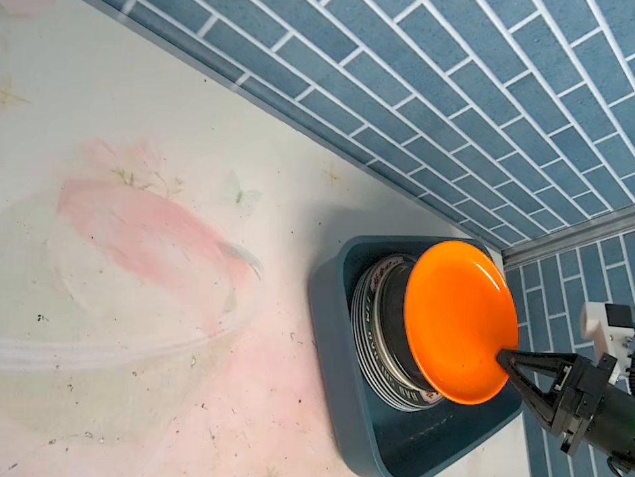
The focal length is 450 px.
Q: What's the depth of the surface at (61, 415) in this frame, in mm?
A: I'd say 348 mm.
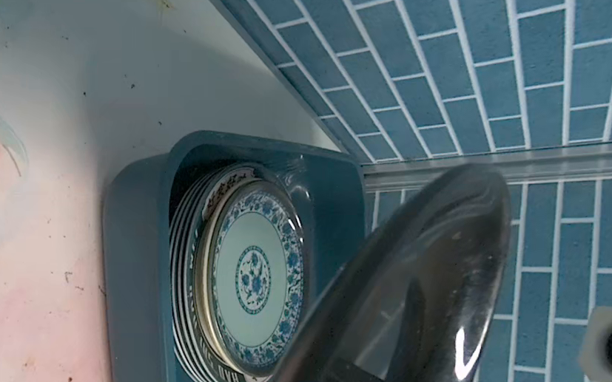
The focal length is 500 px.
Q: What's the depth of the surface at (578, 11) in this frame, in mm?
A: I'd say 501 mm.
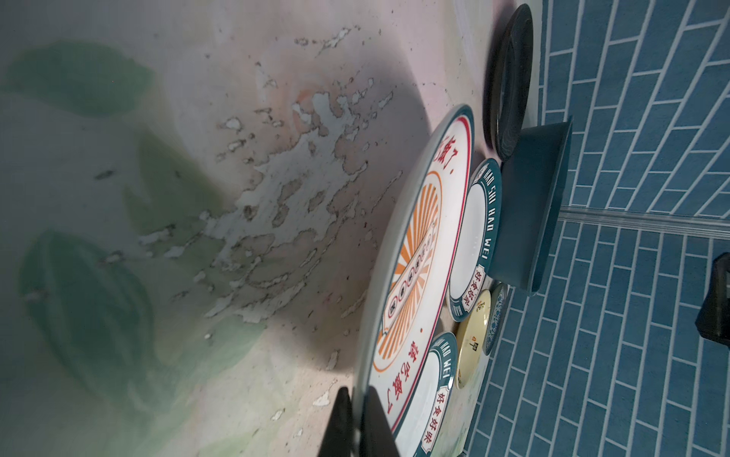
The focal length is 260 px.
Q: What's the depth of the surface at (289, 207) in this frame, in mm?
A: I'd say 116 mm.
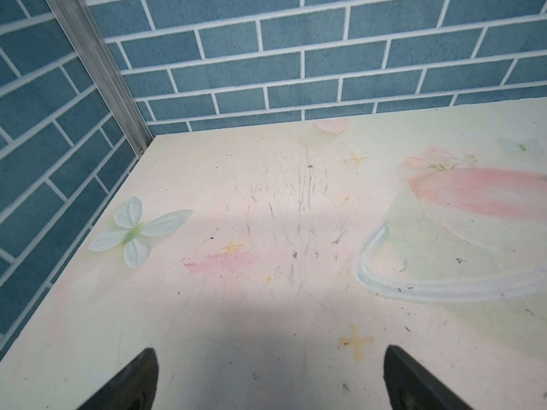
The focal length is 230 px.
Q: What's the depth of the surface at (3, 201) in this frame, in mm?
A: I'd say 247 mm.
